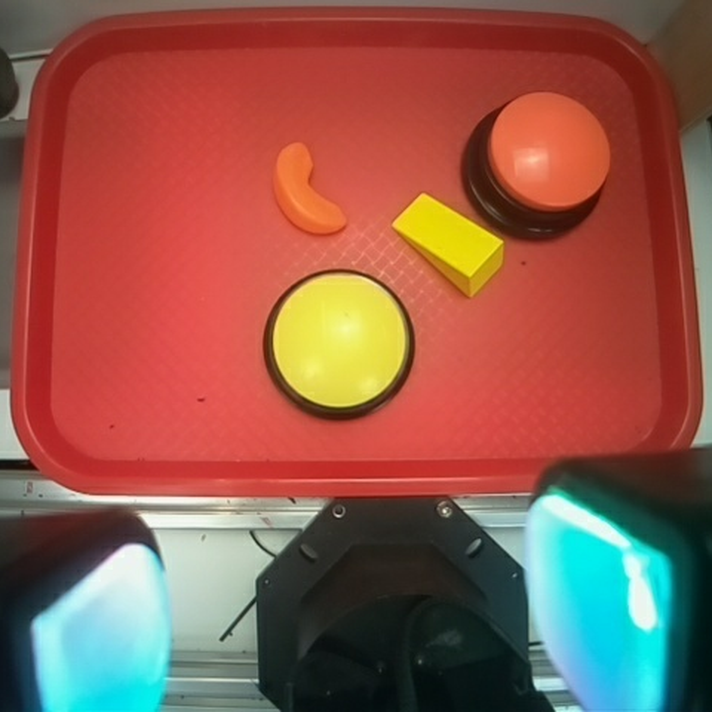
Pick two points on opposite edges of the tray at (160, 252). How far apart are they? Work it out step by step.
Physical span ≈ 41.3 cm
Edge pixels: (20, 252), (690, 252)
Span in the image = 690 - 20 = 670 px
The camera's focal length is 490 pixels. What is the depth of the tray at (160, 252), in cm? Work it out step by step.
Distance = focal length × physical span / span in the image = 490 × 41.3 / 670 = 30.2 cm
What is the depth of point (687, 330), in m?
0.287
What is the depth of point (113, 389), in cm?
29.6
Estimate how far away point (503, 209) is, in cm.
28.7
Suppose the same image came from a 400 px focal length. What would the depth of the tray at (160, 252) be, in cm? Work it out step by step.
Distance = focal length × physical span / span in the image = 400 × 41.3 / 670 = 24.7 cm
